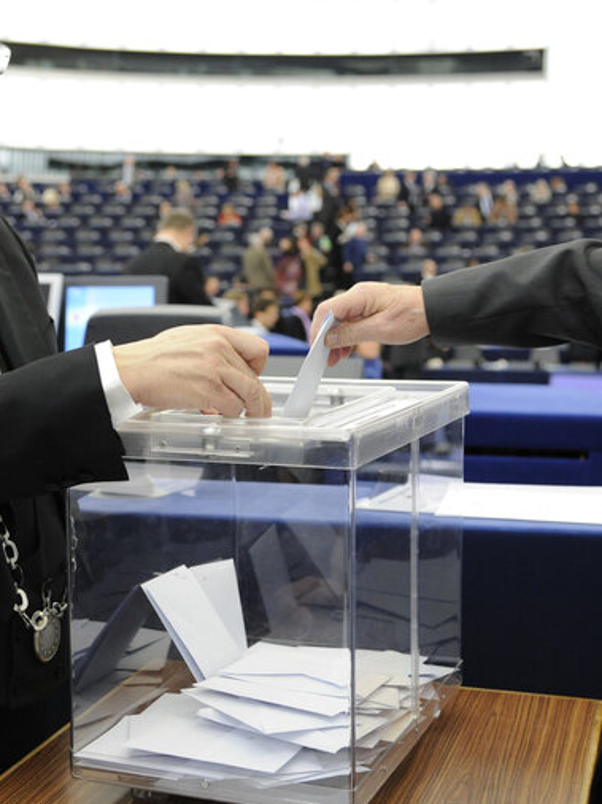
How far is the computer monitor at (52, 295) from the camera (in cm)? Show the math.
Endpoints: (53, 272), (53, 323)
Real size ≈ 19.5 cm
Apparent size = 323 - 272 = 51 px
Focal length ≈ 1080 px
Distance from the camera = focal length * real size / apparent size = 1080 * 19.5 / 51 = 412.9 cm
